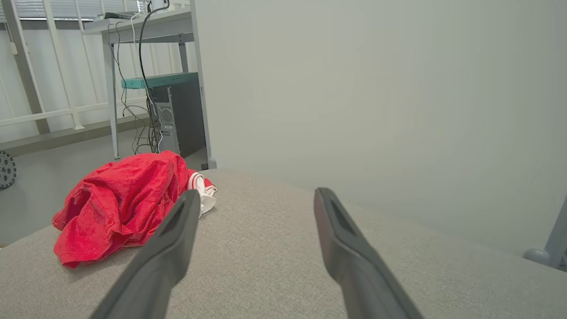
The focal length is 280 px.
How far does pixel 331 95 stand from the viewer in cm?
71.6

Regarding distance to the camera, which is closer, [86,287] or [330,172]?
[86,287]

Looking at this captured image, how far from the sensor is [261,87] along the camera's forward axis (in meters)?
0.833

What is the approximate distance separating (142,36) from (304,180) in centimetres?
92.8

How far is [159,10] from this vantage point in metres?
1.023

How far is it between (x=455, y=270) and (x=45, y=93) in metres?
2.419

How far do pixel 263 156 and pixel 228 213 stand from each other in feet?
1.619

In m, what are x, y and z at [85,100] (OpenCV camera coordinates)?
(-1.472, -0.445, 1.978)

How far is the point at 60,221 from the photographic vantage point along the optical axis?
1.202 ft

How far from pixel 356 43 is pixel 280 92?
23.3 centimetres

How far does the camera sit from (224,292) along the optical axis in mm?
273

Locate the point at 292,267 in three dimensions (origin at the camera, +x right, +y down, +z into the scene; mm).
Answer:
(10, 119, 308)

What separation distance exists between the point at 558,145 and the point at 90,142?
2517 millimetres

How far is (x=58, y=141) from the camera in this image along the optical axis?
189.6 centimetres

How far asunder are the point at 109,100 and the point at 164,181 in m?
1.431

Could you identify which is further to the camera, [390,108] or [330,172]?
[330,172]

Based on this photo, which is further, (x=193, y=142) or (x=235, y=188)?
(x=193, y=142)

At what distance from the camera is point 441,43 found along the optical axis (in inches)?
22.22

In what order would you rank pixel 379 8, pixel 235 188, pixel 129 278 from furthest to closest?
pixel 379 8 → pixel 235 188 → pixel 129 278

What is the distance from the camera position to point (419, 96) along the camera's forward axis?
0.608 meters

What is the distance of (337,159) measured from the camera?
754 mm

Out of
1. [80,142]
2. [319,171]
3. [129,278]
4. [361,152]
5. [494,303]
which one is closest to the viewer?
[129,278]

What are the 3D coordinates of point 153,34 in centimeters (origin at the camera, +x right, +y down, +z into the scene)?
(-52.7, -50.9, 112.1)
